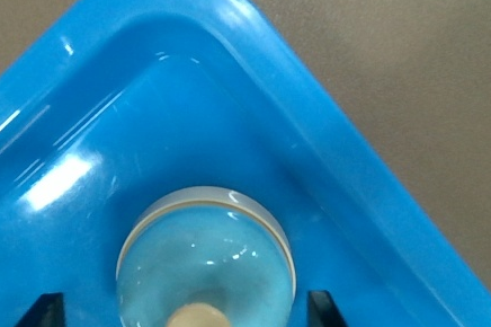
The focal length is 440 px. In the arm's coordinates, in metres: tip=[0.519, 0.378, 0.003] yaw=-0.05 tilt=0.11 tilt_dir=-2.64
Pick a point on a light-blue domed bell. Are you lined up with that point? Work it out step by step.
Light-blue domed bell: at (206, 282)
Where the gripper would land: (185, 301)
Error right in the image: about 0.011 m
Error up in the image: about 0.025 m
Image right, in the arm's axes = (cos(yaw), sin(yaw)) = (cos(-0.05), sin(-0.05)) = (0.999, -0.050)
Image up, in the arm's axes = (-sin(yaw), cos(yaw)) = (0.050, 0.999)
Move = error right * image right + error up * image up = 0.011 * (0.999, -0.050) + 0.025 * (0.050, 0.999) = (0.012, 0.024) m
Target = tip + move = (0.519, 0.378) + (0.012, 0.024) = (0.531, 0.402) m
Length of the move = sqrt(0.012^2 + 0.024^2) = 0.027 m
Lined up (within 0.02 m)? 0.027 >= 0.02, so no
